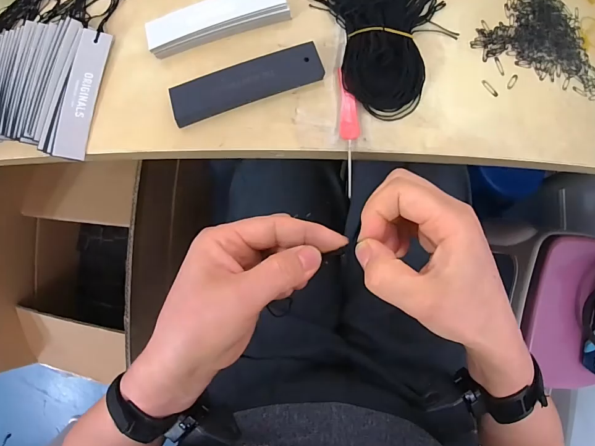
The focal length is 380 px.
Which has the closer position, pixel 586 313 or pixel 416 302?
pixel 416 302

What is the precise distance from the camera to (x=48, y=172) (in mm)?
706

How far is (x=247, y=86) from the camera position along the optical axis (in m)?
0.284

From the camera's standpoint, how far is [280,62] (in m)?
0.282

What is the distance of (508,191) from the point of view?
2.648ft

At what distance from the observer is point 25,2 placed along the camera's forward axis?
1.022 feet

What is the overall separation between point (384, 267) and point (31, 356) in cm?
86.9

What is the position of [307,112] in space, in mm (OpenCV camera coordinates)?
(8, -88, 294)

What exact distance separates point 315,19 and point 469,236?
22.6 centimetres

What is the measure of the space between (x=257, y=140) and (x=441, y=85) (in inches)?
6.38

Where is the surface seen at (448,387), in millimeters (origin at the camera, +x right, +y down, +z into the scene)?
(120, 130, 263)

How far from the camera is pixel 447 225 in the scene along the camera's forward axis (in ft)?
0.656

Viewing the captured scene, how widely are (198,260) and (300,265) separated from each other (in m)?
0.059

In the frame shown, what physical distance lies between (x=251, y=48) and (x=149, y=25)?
0.314ft

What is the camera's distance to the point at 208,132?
0.977 feet

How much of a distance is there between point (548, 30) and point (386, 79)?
8.18 inches

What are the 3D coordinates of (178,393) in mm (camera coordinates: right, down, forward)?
(-77, 113, 224)

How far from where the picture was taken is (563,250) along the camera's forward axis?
0.535 m

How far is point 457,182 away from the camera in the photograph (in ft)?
1.312
